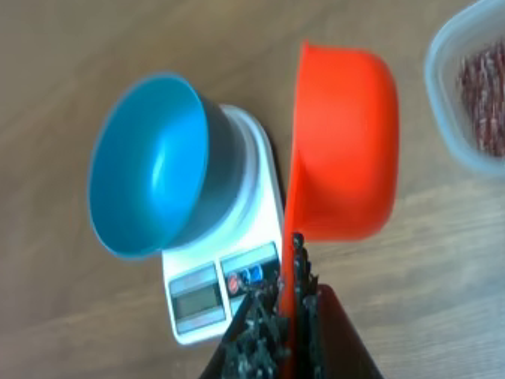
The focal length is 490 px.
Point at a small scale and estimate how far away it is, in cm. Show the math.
Position in the image: (227, 259)
Endpoints: (187, 343), (269, 142)
Span in pixels = √((269 - 187)² + (343 - 142)²) = 217 px
Actual span ≈ 20.7 cm
Distance = focal length · actual span / span in pixels = 490 · 20.7 / 217 = 46.7 cm
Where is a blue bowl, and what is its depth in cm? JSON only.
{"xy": [167, 155], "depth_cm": 50.7}
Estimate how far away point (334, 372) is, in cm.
6.0
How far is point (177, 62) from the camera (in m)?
0.618
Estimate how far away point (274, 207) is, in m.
0.437
